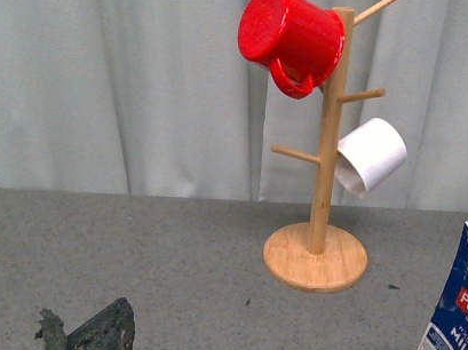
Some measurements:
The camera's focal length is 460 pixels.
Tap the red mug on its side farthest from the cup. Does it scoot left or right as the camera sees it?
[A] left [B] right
[B]
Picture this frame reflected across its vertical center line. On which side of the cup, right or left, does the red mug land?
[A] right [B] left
[A]
